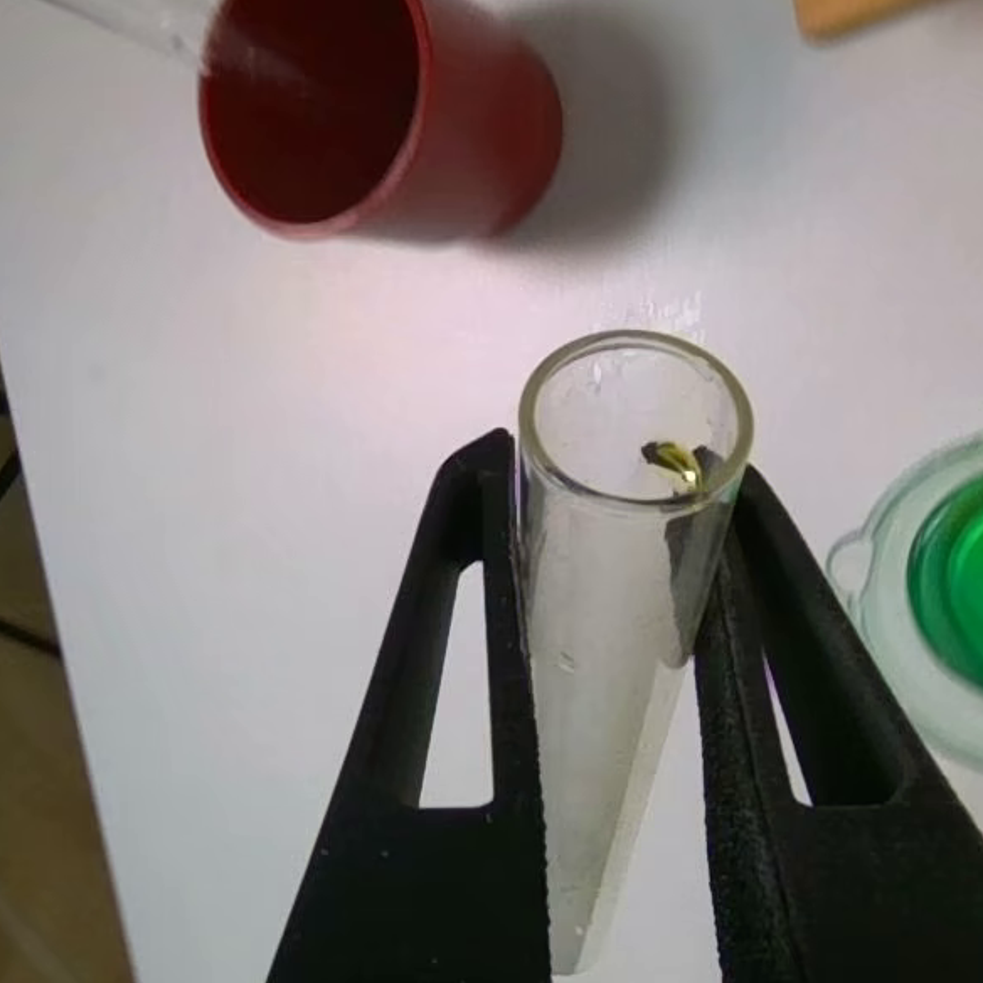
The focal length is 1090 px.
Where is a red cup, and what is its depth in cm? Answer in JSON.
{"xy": [381, 116], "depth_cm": 37.4}
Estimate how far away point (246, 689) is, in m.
0.465
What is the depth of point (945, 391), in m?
0.313
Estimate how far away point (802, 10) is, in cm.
31.0
